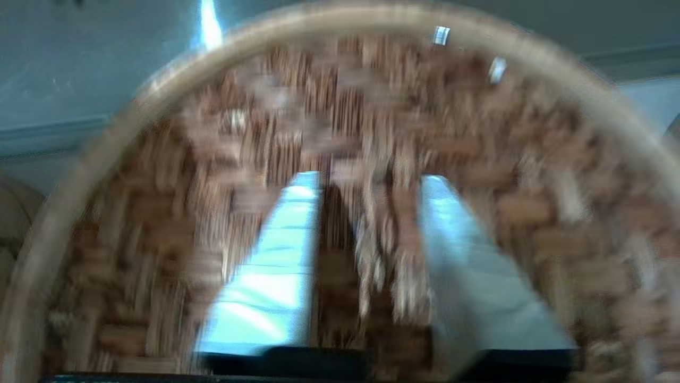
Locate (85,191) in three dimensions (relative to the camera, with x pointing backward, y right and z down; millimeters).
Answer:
(-150, -112, -2)

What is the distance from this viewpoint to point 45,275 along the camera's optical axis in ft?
0.459

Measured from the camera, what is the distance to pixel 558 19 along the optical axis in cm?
25.5

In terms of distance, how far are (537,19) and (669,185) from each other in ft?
0.576

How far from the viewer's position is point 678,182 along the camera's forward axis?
0.447 feet

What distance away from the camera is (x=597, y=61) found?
0.242 m

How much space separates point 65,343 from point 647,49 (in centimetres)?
38.0

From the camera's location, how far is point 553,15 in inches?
10.10

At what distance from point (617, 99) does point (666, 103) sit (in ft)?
0.412

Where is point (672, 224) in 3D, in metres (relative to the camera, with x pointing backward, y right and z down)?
(-0.136, 0.133, 0.012)

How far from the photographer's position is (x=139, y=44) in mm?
272

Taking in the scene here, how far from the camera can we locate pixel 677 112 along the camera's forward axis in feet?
0.730

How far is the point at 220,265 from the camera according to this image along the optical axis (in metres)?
0.139

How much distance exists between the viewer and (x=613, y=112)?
148 millimetres

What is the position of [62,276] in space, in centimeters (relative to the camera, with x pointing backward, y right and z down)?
(-14.1, -11.5, 3.4)
